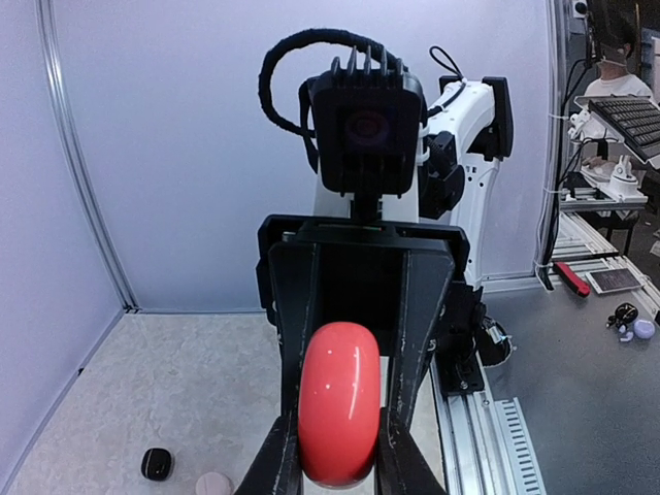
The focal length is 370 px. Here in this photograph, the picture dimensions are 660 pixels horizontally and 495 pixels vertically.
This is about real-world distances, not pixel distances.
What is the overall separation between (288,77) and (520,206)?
1.711ft

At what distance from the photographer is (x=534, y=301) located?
26.32 inches

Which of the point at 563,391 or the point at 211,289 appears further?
the point at 211,289

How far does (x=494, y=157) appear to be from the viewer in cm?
46.0

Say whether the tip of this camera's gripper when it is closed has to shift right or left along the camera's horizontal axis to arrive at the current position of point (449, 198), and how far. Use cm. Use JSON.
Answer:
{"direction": "right", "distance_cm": 9.6}

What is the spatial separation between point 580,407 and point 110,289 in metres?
1.03

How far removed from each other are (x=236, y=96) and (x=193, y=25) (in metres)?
0.17

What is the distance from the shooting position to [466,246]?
16.6 centimetres

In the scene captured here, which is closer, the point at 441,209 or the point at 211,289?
the point at 441,209

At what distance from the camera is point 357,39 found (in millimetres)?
123

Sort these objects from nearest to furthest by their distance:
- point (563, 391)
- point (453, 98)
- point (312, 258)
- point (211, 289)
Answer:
point (312, 258) → point (453, 98) → point (563, 391) → point (211, 289)

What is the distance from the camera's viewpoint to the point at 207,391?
576 mm

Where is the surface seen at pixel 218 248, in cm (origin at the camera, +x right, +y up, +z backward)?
(-24.8, 0.0, -77.6)

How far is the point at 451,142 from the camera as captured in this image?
0.943 ft

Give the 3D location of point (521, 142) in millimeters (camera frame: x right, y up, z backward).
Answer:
(367, 203, -619)

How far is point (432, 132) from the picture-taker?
0.31 meters

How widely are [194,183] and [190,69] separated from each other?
9.12 inches

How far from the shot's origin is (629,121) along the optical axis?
17.89 inches

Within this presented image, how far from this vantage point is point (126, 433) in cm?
49.1

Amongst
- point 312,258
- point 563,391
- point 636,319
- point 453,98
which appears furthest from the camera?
point 636,319

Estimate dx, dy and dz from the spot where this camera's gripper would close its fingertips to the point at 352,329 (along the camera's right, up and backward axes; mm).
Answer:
(4, 29, -1)

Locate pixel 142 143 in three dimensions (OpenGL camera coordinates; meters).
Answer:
(-0.393, 0.217, -0.670)

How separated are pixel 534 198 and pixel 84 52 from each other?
1.00m

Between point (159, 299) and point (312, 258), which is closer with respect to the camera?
point (312, 258)

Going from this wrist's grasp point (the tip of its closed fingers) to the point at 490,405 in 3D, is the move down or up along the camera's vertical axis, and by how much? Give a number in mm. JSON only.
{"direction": "down", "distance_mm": 187}

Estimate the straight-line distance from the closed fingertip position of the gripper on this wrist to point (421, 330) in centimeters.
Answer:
4.8

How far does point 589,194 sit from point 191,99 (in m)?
1.28
